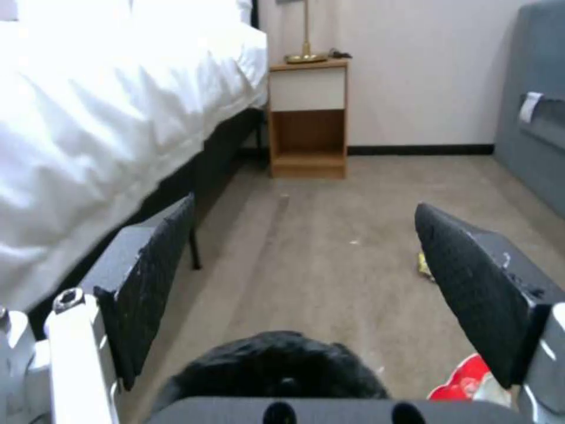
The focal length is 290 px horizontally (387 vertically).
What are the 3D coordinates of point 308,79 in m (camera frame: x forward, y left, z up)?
(1.401, -0.126, 0.481)

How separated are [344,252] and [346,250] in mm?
18

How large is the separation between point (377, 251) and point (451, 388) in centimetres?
46.5

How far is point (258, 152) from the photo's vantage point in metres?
1.879

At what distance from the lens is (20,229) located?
35.3cm

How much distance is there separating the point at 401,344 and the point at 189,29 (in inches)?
37.09

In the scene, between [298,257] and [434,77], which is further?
[434,77]

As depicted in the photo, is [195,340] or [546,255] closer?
[195,340]

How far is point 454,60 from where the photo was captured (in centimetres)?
156.0

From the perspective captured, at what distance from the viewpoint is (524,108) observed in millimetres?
1275

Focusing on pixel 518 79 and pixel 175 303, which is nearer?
pixel 175 303

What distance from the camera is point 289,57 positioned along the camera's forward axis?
1458mm

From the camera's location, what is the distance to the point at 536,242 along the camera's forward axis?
99.5 centimetres

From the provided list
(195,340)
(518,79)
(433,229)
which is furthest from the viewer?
(518,79)

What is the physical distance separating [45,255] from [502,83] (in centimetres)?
197.5

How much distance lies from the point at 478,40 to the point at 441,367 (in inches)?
56.46

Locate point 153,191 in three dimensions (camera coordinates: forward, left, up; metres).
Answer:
(0.670, 0.302, 0.034)

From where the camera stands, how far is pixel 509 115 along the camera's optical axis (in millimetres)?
1459

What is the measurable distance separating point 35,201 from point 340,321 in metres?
0.674

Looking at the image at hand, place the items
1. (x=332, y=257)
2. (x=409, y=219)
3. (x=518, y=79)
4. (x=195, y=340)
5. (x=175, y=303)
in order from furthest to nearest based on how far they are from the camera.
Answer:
(x=518, y=79), (x=409, y=219), (x=332, y=257), (x=175, y=303), (x=195, y=340)

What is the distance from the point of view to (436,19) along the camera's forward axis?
152.1cm

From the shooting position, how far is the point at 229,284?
92.7 centimetres

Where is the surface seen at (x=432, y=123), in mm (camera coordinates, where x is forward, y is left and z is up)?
(1673, -874, 381)
